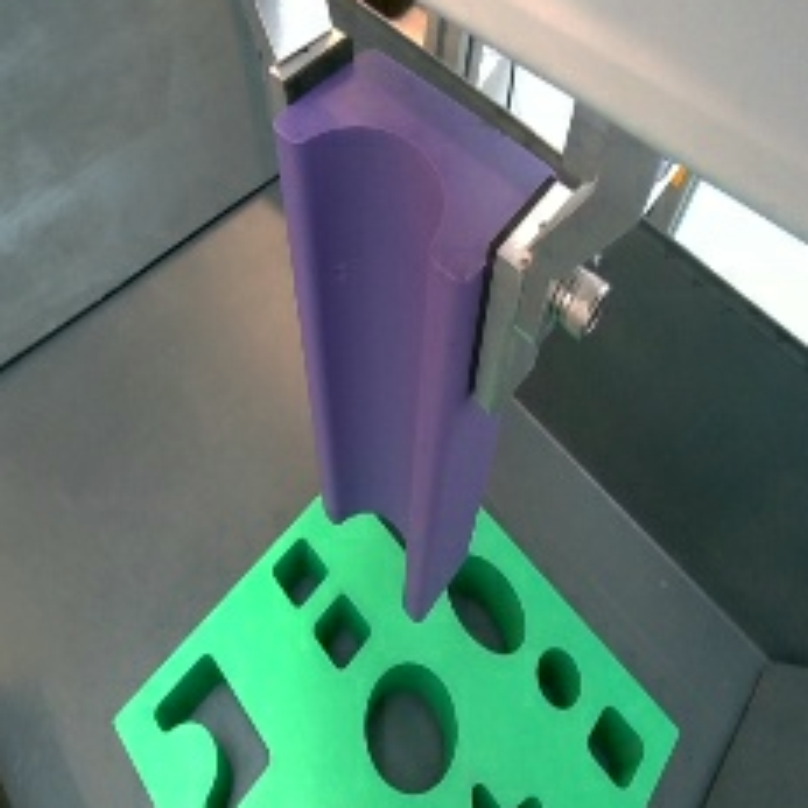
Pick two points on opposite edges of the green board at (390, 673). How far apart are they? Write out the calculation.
Physical size ≈ 27.6 cm
Endpoints: (155, 673), (627, 673)
Apparent size = 627 - 155 = 472 px
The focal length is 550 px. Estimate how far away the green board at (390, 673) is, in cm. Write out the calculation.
Depth = focal length × physical size / apparent size = 550 × 27.6 / 472 = 32.2 cm
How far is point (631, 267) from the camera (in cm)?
34.0
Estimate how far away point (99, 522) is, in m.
0.402
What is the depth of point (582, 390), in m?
0.411
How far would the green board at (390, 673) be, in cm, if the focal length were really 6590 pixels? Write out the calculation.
Depth = focal length × physical size / apparent size = 6590 × 27.6 / 472 = 385.3 cm
